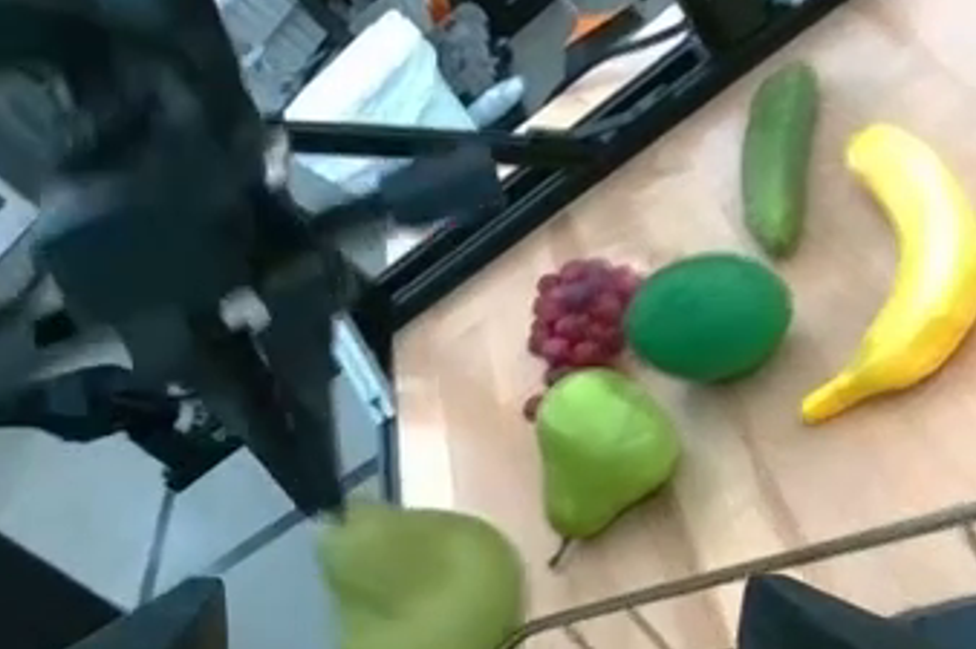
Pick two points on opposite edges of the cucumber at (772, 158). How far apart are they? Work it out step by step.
Real size ≈ 4.0 cm
Endpoints: (742, 155), (811, 163)
Apparent size = √((811 − 742)² + (163 − 155)²) = 69 px
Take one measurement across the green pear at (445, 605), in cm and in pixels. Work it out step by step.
Real size ≈ 6.8 cm
Endpoints: (336, 605), (524, 605)
Apparent size = 524 − 336 = 188 px
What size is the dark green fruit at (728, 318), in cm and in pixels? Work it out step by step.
Real size ≈ 8.1 cm
Endpoints: (628, 318), (789, 318)
Apparent size = 789 − 628 = 161 px
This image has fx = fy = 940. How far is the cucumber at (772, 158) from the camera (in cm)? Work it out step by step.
Distance = focal length × real size / apparent size = 940 × 4.0 / 69 = 54.5 cm
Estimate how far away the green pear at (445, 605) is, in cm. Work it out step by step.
Distance = focal length × real size / apparent size = 940 × 6.8 / 188 = 34.0 cm
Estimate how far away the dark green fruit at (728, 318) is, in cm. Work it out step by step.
Distance = focal length × real size / apparent size = 940 × 8.1 / 161 = 47.3 cm
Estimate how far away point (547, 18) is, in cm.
326.9
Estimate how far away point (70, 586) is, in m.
2.620
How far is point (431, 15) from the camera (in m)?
2.904
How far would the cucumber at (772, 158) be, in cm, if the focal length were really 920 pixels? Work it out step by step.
Distance = focal length × real size / apparent size = 920 × 4.0 / 69 = 53.3 cm
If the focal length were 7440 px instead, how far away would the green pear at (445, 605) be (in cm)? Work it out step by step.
Distance = focal length × real size / apparent size = 7440 × 6.8 / 188 = 269.1 cm
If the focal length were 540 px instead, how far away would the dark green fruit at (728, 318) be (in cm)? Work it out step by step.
Distance = focal length × real size / apparent size = 540 × 8.1 / 161 = 27.2 cm
